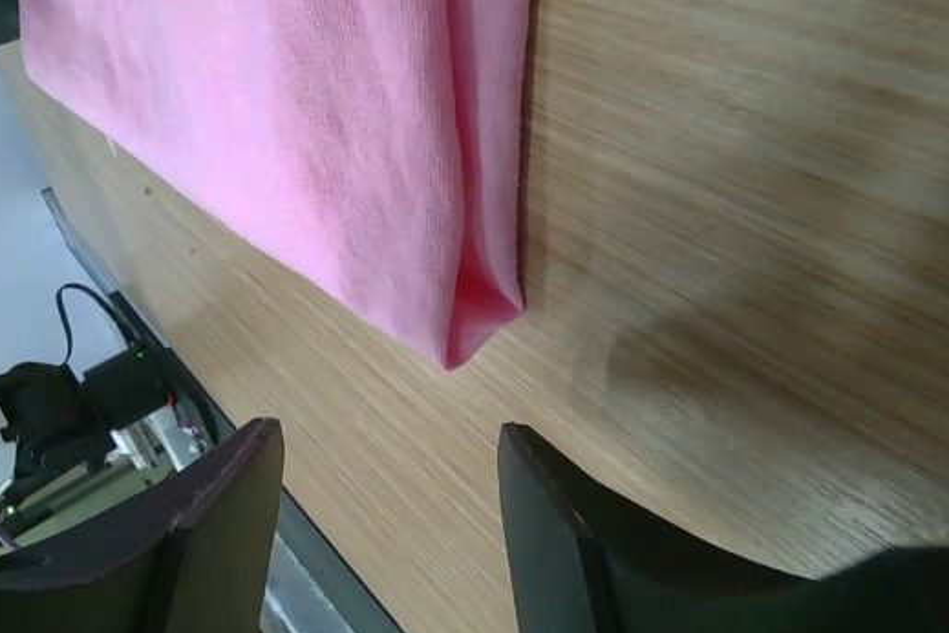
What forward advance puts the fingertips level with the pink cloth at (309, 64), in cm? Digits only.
4.7
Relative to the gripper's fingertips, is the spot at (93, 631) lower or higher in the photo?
Lower.
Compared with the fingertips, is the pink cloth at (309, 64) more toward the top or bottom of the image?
Top.
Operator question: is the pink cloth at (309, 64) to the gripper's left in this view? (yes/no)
Yes.
